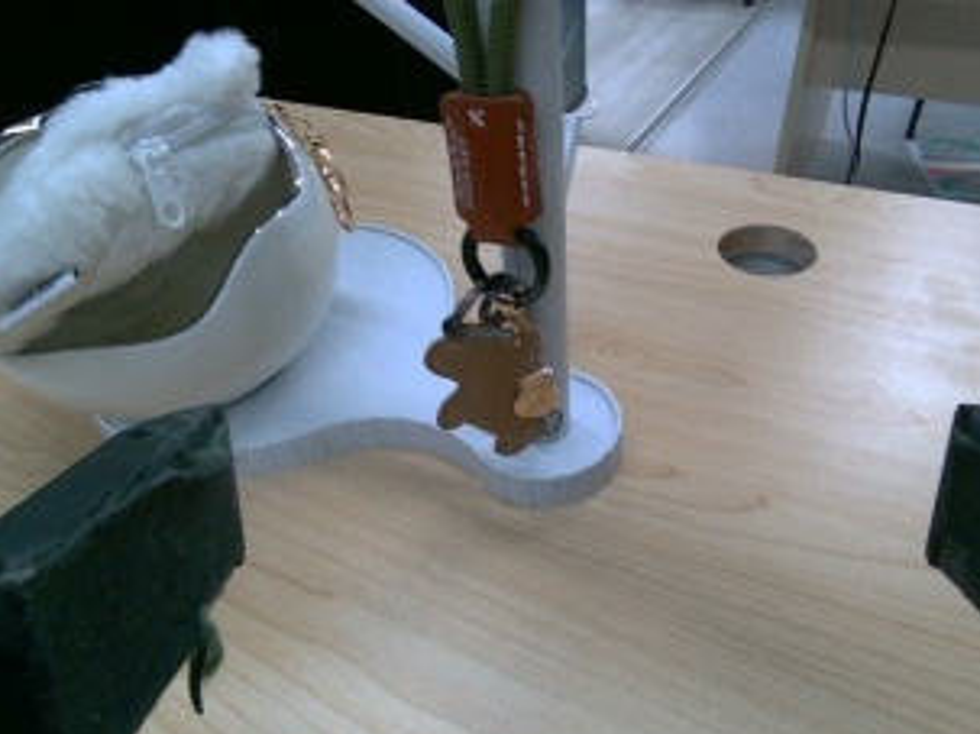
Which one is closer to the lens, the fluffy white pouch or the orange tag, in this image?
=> the orange tag
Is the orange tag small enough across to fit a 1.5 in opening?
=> yep
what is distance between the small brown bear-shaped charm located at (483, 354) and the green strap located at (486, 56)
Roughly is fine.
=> 3 in
